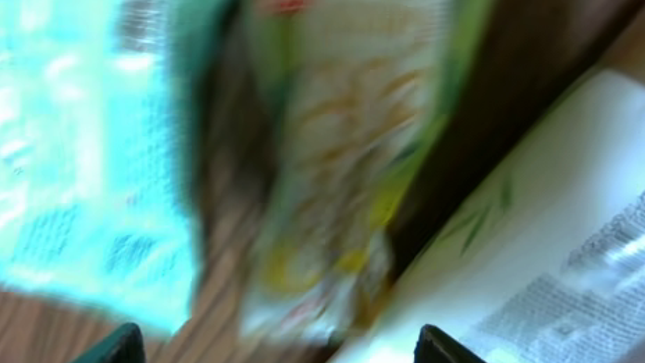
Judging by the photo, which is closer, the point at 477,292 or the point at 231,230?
the point at 477,292

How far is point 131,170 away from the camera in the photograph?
136 mm

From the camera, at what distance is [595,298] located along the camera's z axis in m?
0.11

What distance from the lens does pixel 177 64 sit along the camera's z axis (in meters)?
0.12

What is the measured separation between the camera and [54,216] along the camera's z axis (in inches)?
5.56

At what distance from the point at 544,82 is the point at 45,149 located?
0.15 metres

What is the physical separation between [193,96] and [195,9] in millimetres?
32

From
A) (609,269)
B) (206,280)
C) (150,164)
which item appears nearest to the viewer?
(609,269)

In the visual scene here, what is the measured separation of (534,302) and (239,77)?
105 millimetres

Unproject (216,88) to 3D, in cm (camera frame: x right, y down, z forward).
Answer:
(-3.5, -3.1, 14.6)

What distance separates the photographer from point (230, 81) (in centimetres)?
14.4

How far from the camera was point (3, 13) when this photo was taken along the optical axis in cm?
12.0

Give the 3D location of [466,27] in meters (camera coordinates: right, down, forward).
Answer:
(0.040, -0.043, 0.130)

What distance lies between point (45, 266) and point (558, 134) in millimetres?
156

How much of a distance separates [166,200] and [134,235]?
0.056ft

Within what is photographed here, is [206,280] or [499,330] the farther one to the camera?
[206,280]

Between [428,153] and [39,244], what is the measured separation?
132 millimetres

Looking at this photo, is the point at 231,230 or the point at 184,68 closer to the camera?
the point at 184,68

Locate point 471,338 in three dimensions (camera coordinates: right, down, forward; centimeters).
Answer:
(3.9, 4.2, 12.4)

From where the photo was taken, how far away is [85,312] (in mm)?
190

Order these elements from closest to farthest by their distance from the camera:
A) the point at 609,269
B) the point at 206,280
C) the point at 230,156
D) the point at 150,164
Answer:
1. the point at 609,269
2. the point at 150,164
3. the point at 230,156
4. the point at 206,280

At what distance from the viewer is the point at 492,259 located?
0.382ft

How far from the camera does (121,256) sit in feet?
0.47
